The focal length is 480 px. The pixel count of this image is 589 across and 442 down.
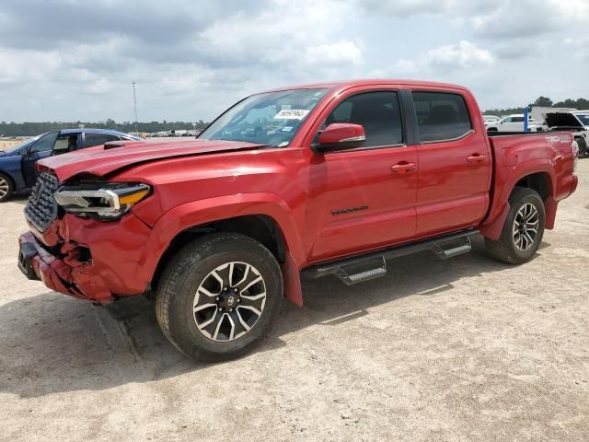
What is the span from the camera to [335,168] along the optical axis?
3621 mm

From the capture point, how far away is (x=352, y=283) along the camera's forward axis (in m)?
3.72

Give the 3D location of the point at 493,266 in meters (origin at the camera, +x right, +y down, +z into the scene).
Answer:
(2.16, 0.49, 5.26)

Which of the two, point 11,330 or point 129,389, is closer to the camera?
point 129,389

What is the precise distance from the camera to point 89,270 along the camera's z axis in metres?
2.86

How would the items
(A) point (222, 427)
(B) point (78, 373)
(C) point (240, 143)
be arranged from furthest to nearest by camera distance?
(C) point (240, 143) > (B) point (78, 373) > (A) point (222, 427)

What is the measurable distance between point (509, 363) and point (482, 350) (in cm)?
21

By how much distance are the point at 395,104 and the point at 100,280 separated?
275 centimetres

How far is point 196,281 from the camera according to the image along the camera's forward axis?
10.0 ft

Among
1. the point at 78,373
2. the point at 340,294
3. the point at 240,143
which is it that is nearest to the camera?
the point at 78,373

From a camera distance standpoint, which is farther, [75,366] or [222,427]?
[75,366]

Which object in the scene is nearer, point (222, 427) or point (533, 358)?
point (222, 427)

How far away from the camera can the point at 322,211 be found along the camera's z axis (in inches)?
141

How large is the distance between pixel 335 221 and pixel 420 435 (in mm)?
1663

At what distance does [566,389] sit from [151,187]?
2714mm

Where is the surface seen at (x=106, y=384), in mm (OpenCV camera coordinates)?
(-1174, 1019, 3025)

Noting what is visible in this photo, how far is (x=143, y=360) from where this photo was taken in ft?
10.9

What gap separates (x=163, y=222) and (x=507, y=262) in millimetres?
3916

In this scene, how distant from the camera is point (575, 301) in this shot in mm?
4160

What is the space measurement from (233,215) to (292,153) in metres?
0.65

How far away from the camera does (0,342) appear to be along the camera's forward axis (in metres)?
3.63

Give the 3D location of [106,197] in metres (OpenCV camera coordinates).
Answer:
(-1.07, -0.13, 2.76)

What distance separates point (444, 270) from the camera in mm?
5191
